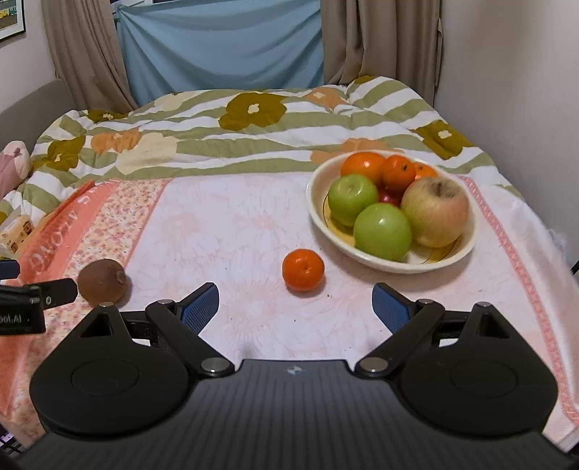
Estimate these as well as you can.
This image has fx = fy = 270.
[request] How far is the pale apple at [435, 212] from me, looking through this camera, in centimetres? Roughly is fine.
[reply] 22 centimetres
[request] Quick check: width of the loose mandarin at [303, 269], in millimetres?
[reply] 36 millimetres
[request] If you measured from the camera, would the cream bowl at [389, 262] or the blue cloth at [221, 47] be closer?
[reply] the cream bowl
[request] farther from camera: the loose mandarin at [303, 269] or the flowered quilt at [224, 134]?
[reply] the flowered quilt
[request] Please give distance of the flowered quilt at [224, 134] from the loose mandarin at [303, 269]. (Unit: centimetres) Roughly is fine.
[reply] 75 centimetres
